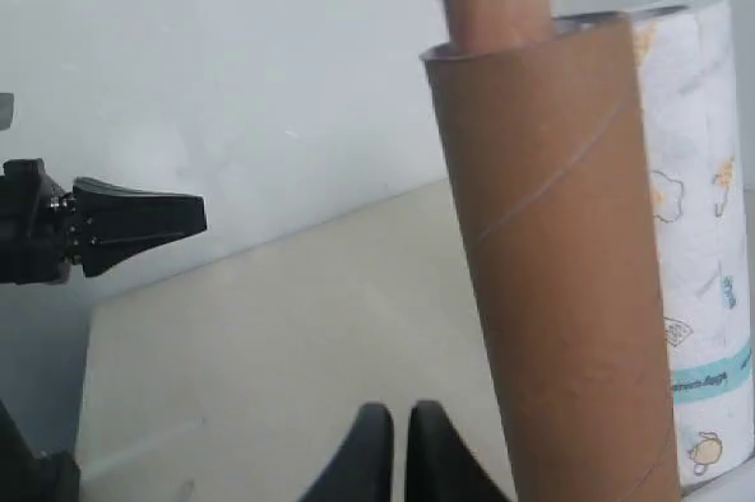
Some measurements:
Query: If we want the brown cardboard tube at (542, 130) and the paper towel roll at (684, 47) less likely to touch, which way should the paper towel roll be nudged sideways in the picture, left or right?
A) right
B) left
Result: A) right
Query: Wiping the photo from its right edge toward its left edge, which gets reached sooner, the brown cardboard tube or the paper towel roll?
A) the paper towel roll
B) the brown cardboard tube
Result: A) the paper towel roll
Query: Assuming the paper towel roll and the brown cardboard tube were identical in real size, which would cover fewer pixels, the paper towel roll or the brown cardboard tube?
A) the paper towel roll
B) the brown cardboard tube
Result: A) the paper towel roll
